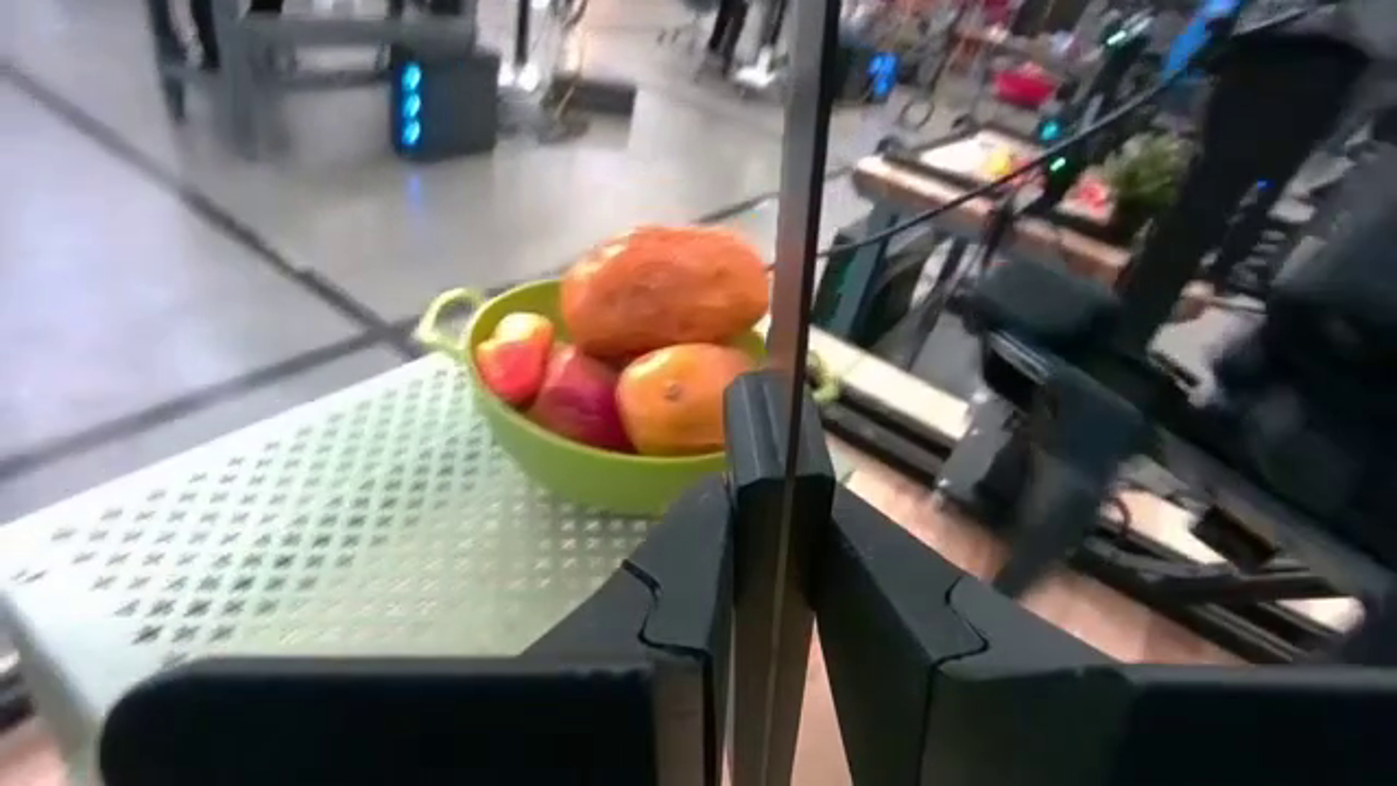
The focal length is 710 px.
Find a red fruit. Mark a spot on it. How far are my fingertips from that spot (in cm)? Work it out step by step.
Where the fingertips would meet: at (770, 522), depth: about 11.0 cm
Red fruit: at (511, 352), depth: about 31.5 cm
Ahead = object depth - fingertip depth = 31.5 - 11.0 = 20.5 cm
Right of the fingertips: about -9.6 cm
Down from the fingertips: about -4.0 cm
Total distance = sqrt(ahead^2 + right^2 + down^2) = sqrt(20.5^2 + (-9.6)^2 + (-4.0)^2) = 23.0 cm
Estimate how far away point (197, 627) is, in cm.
25.6
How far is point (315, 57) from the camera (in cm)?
358.1
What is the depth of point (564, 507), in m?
0.350
